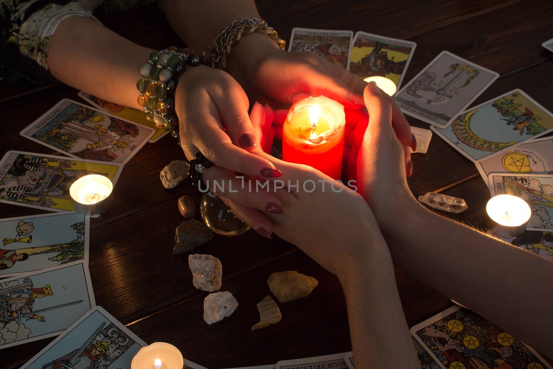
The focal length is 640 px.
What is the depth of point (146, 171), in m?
0.57
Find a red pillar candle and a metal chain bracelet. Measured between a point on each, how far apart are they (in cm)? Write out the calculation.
Red pillar candle: pixel (315, 135), depth ≈ 46.7 cm
Metal chain bracelet: pixel (235, 38), depth ≈ 59.2 cm
Gap in the image plane ≈ 12.0 cm
Depth gap = 59.2 − 46.7 = 12.5 cm
Total distance = √(gap in the image plane² + depth gap²) = √(12.0² + 12.5²) = 17.3 cm
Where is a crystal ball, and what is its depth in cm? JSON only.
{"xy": [221, 217], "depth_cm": 52.1}
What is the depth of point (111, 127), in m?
0.60
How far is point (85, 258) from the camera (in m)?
0.51
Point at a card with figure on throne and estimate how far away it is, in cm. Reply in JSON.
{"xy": [88, 132], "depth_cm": 59.8}
